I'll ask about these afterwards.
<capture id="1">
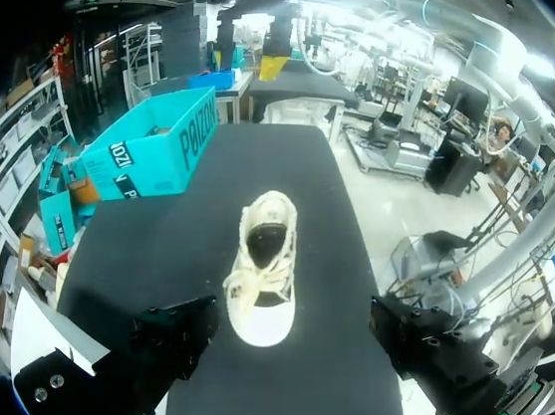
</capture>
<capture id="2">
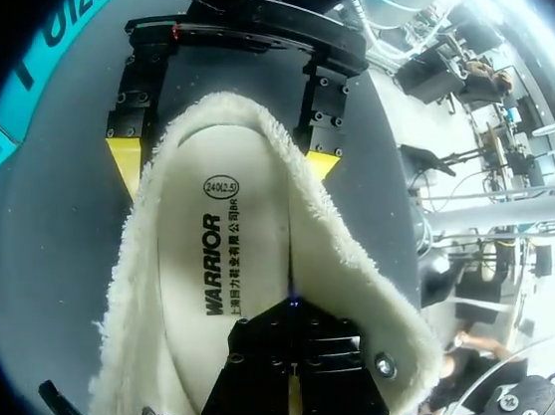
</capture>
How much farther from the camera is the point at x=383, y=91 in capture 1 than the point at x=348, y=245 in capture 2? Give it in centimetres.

286.4cm

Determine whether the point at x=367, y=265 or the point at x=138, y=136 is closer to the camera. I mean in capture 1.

The point at x=367, y=265

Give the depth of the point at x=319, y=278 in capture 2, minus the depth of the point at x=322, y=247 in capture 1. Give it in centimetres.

-28.5cm

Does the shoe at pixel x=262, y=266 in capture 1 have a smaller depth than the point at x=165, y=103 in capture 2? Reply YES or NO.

NO

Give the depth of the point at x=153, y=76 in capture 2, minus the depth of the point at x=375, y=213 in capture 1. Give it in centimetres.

-140.6cm

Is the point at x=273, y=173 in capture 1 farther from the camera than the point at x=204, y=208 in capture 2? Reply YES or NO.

YES

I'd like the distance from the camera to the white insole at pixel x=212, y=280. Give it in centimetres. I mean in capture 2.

9.3cm

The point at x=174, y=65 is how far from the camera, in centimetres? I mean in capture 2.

12.8cm

